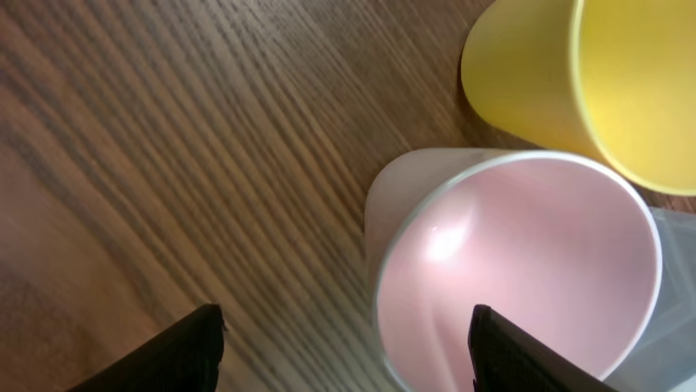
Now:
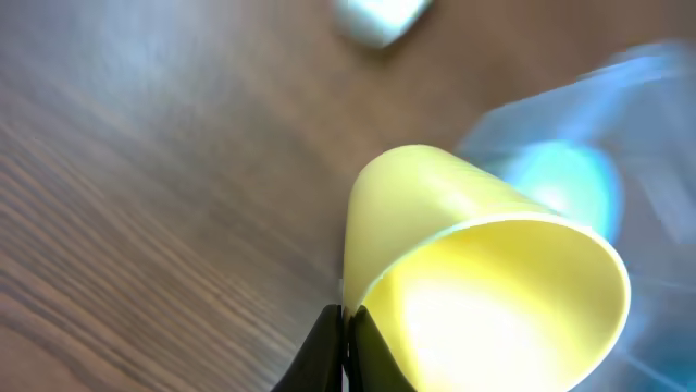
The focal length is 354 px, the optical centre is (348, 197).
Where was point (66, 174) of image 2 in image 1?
out of view
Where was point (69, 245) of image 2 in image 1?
[159, 95]
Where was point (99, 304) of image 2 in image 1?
[185, 202]
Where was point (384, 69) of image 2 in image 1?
out of view
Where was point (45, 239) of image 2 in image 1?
[127, 75]
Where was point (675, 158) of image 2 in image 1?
out of view
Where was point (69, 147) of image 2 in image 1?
out of view
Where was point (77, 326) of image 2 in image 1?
[151, 226]
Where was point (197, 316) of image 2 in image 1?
[319, 260]
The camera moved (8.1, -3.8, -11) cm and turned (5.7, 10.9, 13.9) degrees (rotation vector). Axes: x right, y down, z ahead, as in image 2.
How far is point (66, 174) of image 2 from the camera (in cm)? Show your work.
Same point in image 1: out of view, so can't triangulate
Depth by eye ≈ 23.5 cm
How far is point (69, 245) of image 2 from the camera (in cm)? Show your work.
Same point in image 1: (159, 95)
Lens distortion: small
With the camera's turn undone = (159, 95) rotated by (-5.7, -10.9, -13.9) degrees = (49, 183)
Shift in y = 183 - 245 = -62 px
Pixels from centre = 183 - 197 = -14 px
Depth = (focal length × move down - pixels from centre × move ahead) / shift = (354 × (-3.8) - (-14) × (-11)) / (-62) = (-1345.2 - 154) / (-62) = -1499.2 / (-62) = 24.2 cm
